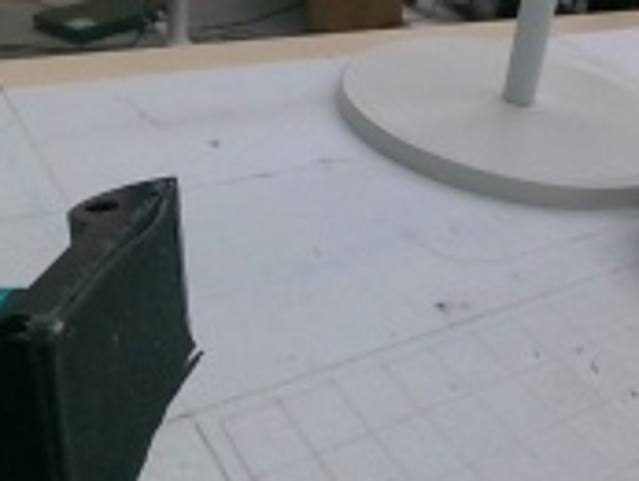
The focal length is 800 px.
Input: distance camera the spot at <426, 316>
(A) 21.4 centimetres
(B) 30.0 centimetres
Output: (B) 30.0 centimetres
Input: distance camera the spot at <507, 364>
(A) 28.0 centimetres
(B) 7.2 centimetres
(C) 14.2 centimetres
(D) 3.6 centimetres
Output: (A) 28.0 centimetres
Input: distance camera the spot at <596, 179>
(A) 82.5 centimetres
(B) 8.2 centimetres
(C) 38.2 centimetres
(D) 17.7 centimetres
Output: (C) 38.2 centimetres
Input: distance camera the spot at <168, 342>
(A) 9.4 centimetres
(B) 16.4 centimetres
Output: (A) 9.4 centimetres
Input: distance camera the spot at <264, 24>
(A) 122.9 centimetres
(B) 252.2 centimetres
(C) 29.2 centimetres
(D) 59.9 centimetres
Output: (B) 252.2 centimetres
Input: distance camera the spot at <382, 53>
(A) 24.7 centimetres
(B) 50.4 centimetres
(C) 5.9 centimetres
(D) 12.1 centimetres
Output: (B) 50.4 centimetres
